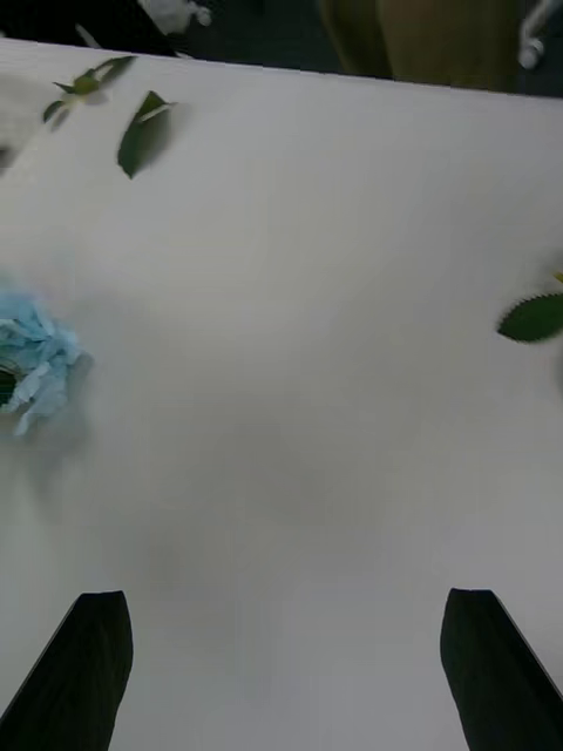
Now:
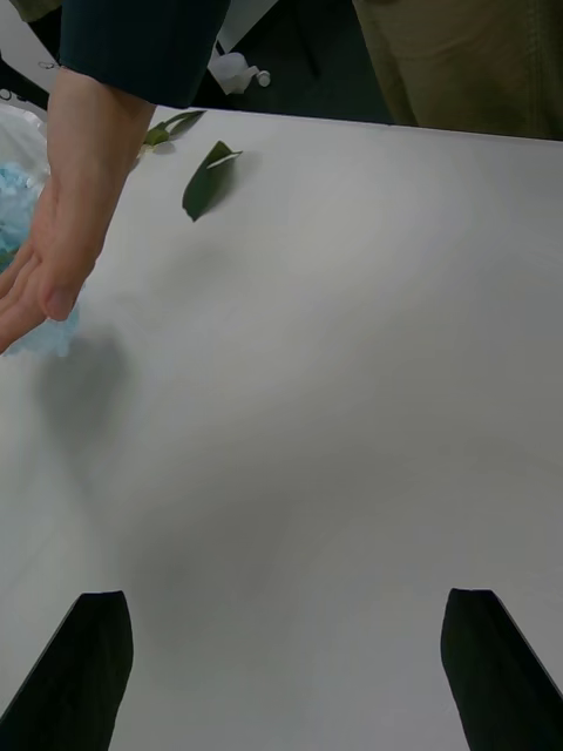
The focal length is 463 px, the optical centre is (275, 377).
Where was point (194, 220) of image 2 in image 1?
[129, 176]
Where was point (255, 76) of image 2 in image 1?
[194, 15]
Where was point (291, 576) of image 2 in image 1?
[234, 518]
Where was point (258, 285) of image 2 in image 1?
[196, 243]
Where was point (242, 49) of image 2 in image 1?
out of view
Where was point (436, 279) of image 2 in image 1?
[365, 232]
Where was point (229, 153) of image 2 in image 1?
[162, 103]
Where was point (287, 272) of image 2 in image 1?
[224, 229]
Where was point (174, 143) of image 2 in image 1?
[104, 93]
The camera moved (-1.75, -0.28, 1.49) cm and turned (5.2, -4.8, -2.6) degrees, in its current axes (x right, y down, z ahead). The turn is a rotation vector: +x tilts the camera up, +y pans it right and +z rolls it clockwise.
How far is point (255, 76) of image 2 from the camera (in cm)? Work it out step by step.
Same point in image 1: (194, 15)
Lens distortion: too large to triangulate
Depth ≈ 233.9 cm
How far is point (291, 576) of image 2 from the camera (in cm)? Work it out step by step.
Same point in image 1: (234, 518)
Lens distortion: small
Corrected for the turn = (234, 518) rotated by (-5.2, 4.8, 2.6) degrees = (265, 563)
Shift in x = 265 - 291 = -26 px
Pixels from centre = 265 - 275 = -10 px
Depth = (focal length * move right - pixels from centre * move ahead) / shift = (463 * (-1.75) - (-10) * 1.49) / (-26) = (-810.25 - (-14.9)) / (-26) = -795.35 / (-26) = 30.6 cm
